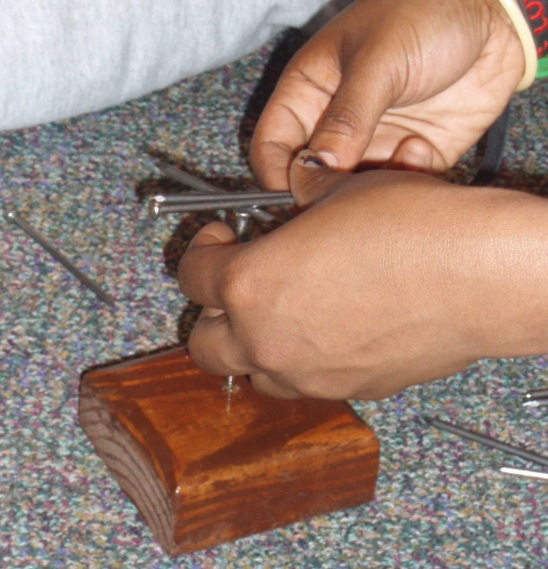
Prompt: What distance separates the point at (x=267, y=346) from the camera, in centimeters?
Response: About 47.8 cm

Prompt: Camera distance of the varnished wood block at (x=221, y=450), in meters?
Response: About 0.510 m

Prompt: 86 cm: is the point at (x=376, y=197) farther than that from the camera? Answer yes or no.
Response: No

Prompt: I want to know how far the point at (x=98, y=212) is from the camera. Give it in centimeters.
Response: About 63.2 cm

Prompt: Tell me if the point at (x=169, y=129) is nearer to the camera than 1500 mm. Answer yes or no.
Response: Yes

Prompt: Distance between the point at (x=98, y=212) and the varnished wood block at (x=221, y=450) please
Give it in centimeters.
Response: About 16.0 cm

